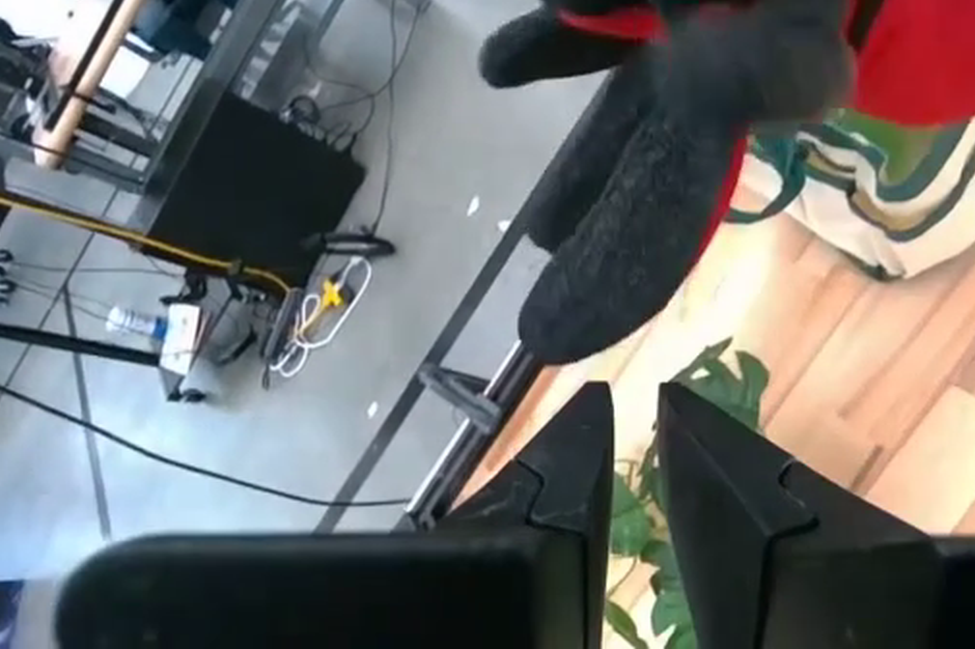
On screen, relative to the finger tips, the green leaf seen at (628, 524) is lower.
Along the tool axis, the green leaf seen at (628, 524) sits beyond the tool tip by 6.8 inches.
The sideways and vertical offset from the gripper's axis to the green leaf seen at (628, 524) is 0.6 inches to the right and 6.5 inches down.
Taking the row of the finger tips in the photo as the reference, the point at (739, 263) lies above it.
